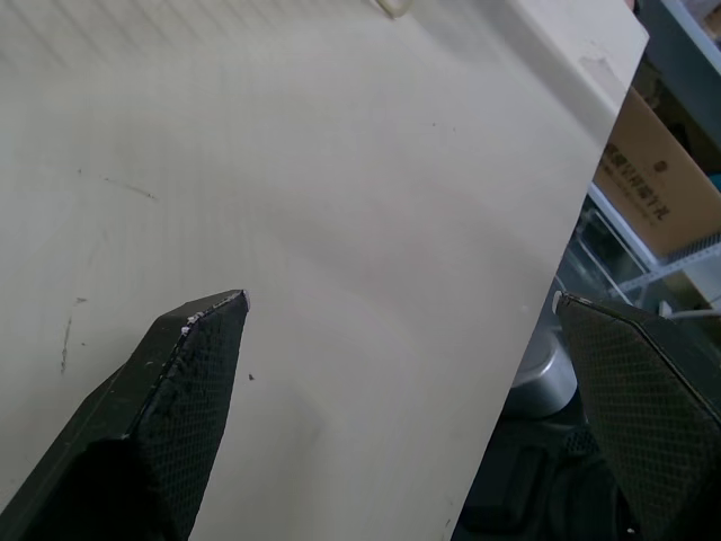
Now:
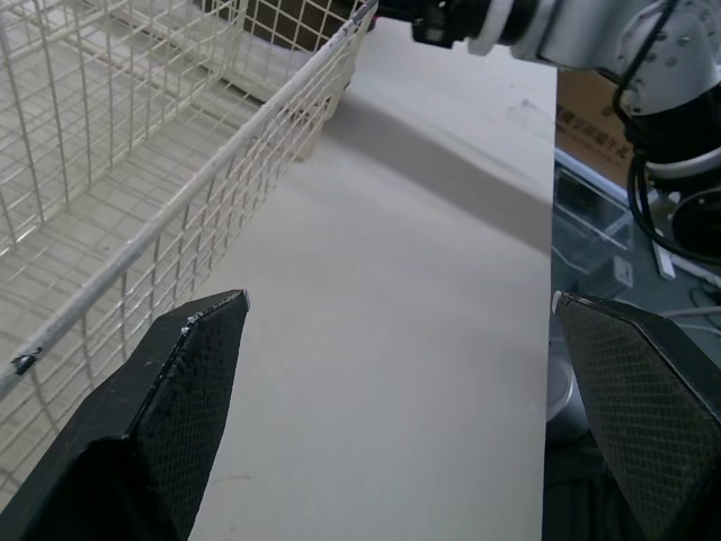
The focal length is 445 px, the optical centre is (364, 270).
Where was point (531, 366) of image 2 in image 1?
[531, 268]
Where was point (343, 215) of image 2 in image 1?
[374, 30]
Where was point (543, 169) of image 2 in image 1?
[601, 121]
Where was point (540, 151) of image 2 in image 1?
[603, 106]
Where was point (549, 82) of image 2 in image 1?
[630, 62]
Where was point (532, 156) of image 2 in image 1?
[594, 104]
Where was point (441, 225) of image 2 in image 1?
[478, 100]
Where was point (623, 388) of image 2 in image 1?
on the gripper
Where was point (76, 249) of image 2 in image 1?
out of view
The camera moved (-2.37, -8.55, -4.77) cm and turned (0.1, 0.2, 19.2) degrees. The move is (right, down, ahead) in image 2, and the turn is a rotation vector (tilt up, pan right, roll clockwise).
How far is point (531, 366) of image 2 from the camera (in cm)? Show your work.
Match in image 1: (531, 268)
Lens distortion: small
Without the rotation = (531, 268) rotated by (-0.1, -0.2, -19.2) degrees = (519, 214)
Disparity in y = 214 - 366 = -152 px
Pixels from centre = 214 - 270 = -56 px
Depth = (focal length × move down - pixels from centre × move ahead) / disparity = (445 × (-8.55) - (-56) × (-4.77)) / (-152) = (-3804.75 - 267.12) / (-152) = -4071.87 / (-152) = 26.8 cm
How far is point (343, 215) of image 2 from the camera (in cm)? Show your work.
Match in image 1: (374, 30)
Lens distortion: small
Without the rotation = (374, 30) rotated by (-0.1, -0.2, -19.2) degrees = (293, 41)
Disparity in y = 41 - 215 = -174 px
Pixels from centre = 41 - 270 = -229 px
Depth = (focal length × move down - pixels from centre × move ahead) / disparity = (445 × (-8.55) - (-229) × (-4.77)) / (-174) = (-3804.75 - 1092.33) / (-174) = -4897.08 / (-174) = 28.1 cm
